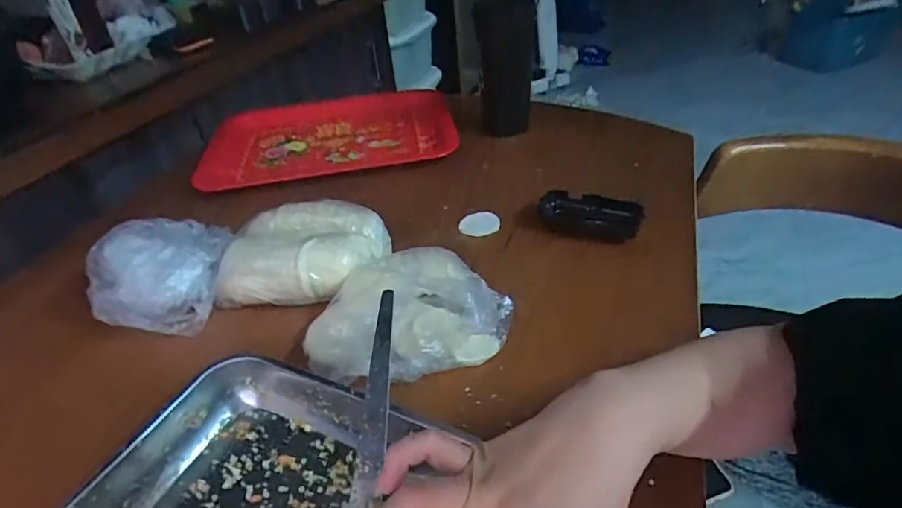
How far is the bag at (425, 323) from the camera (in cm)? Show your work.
Edge pixels: (302, 348), (510, 297)
Actual size ≈ 18.8 cm
Size in the image = √((510 - 302)² + (348 - 297)²) = 214 px
Focal length ≈ 520 px
Distance from the camera = focal length · actual size / size in the image = 520 · 18.8 / 214 = 45.7 cm
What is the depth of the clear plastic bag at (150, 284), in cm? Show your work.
Edge pixels: (85, 271), (218, 271)
Actual size ≈ 13.2 cm
Size in the image = 218 - 85 = 133 px
Distance from the camera = focal length · actual size / size in the image = 520 · 13.2 / 133 = 51.6 cm
